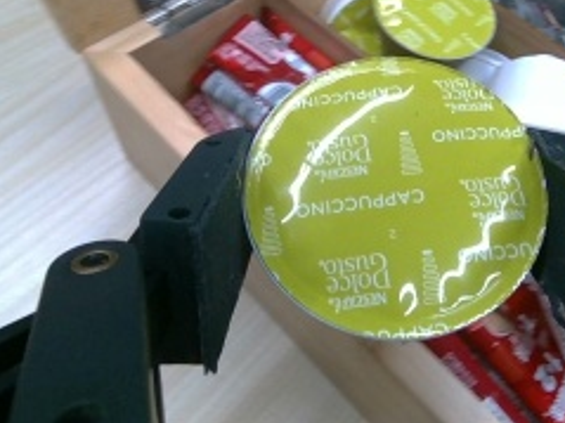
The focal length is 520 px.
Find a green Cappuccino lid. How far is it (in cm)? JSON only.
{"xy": [395, 194], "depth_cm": 8.6}
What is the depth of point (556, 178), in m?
0.09
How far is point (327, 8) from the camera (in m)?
0.26
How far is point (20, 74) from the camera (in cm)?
27.1
